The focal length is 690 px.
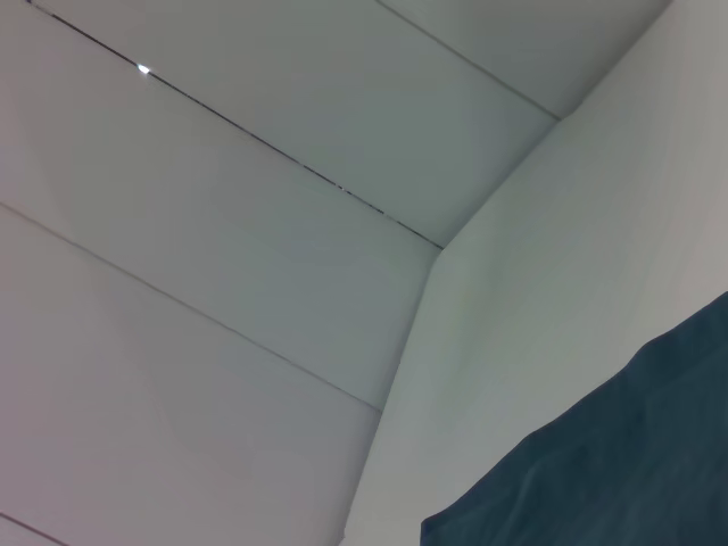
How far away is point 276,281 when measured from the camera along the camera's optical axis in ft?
3.82

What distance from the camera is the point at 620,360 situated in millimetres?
542

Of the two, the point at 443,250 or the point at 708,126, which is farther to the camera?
the point at 443,250

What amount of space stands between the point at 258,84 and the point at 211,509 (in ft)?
2.23

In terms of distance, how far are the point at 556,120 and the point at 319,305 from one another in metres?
0.48

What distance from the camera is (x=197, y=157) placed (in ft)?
3.96

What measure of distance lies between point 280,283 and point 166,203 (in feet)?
0.75

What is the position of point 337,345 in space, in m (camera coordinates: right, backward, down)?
(-0.056, -1.155, 0.117)

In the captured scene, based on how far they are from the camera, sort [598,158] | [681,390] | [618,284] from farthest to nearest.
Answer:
[598,158]
[618,284]
[681,390]

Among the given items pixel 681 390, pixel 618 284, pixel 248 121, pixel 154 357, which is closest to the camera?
pixel 681 390

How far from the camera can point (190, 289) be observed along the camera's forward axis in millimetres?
1095

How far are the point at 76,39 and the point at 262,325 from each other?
1.961ft

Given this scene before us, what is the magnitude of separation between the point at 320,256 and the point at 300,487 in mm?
401

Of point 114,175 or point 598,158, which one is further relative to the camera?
point 114,175

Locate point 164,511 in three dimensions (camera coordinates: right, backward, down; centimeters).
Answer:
(-27.6, -93.1, 31.5)

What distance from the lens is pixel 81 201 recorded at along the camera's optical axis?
3.573 ft

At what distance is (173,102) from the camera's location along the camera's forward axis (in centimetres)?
122.7

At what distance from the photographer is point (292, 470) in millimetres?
1026

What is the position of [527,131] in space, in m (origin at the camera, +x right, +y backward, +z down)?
(0.247, -1.089, -0.228)

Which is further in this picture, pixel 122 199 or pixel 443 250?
pixel 443 250

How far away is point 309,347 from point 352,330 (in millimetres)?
86

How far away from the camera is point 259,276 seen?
3.790 feet

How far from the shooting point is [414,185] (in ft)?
4.07
